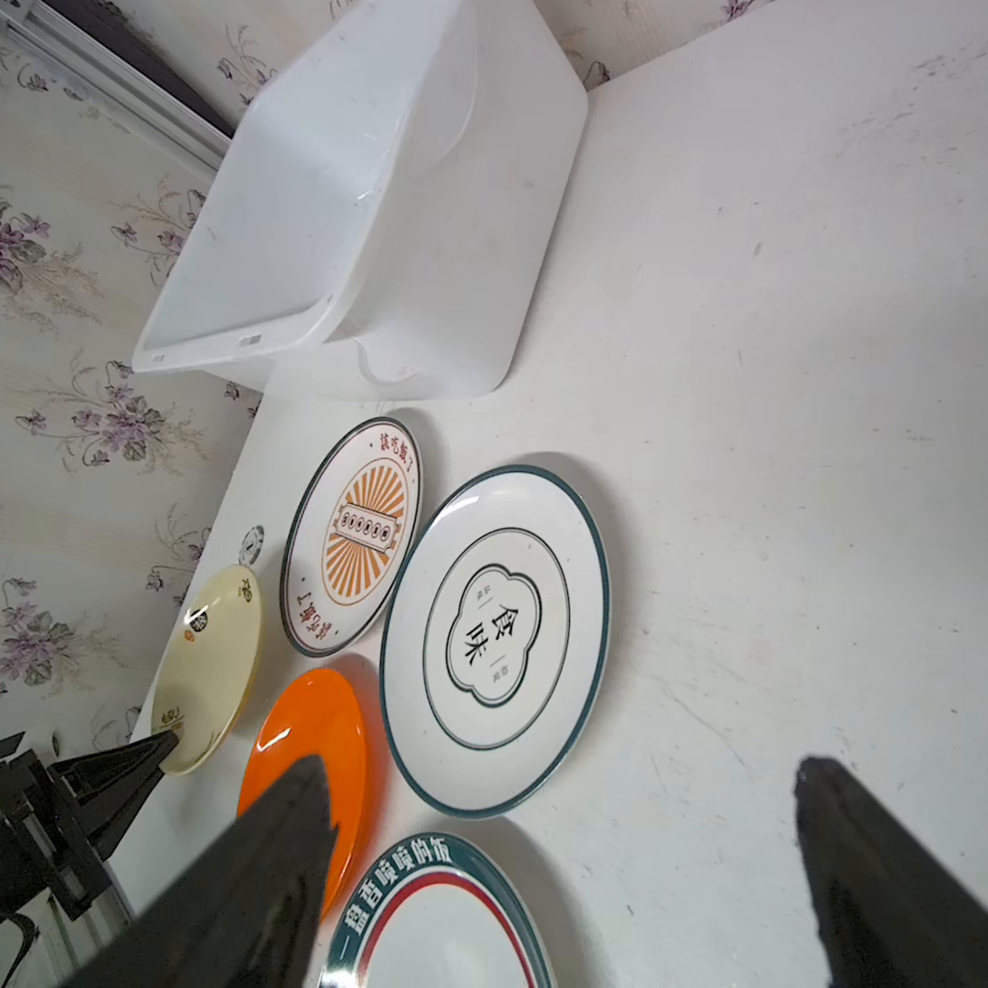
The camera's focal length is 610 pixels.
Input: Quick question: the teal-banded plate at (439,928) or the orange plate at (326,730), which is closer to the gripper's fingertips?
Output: The teal-banded plate.
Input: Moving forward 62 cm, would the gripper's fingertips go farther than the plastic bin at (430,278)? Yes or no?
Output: Yes.
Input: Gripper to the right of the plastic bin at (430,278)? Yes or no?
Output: Yes.
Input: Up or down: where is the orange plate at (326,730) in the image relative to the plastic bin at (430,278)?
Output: Down.
